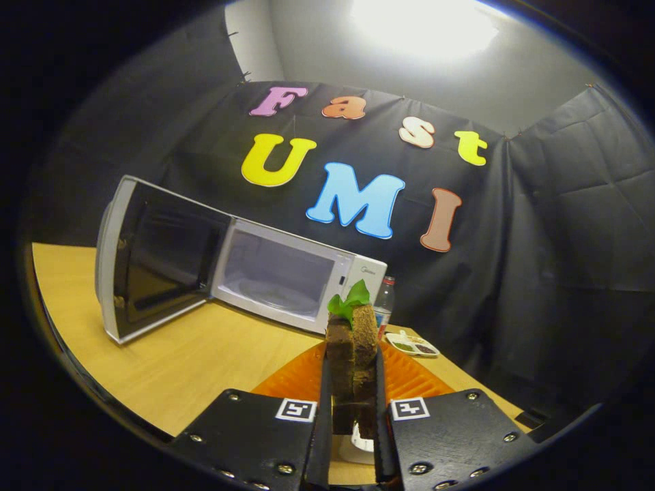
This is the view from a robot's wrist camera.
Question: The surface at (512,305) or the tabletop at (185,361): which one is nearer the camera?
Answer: the tabletop at (185,361)

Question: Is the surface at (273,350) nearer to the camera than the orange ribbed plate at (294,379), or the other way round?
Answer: the orange ribbed plate at (294,379)

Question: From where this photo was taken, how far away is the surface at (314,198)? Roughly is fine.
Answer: 856mm

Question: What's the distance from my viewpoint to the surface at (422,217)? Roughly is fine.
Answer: 838mm

